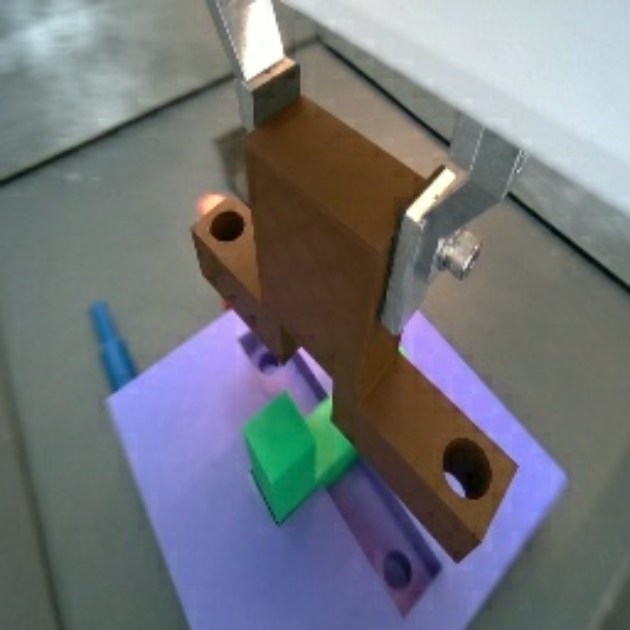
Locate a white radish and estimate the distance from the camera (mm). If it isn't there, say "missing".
missing
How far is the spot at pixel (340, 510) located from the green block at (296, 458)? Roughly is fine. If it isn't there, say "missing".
about 80 millimeters
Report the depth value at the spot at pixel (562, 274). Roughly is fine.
about 404 millimeters
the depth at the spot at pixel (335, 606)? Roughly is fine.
about 218 millimeters
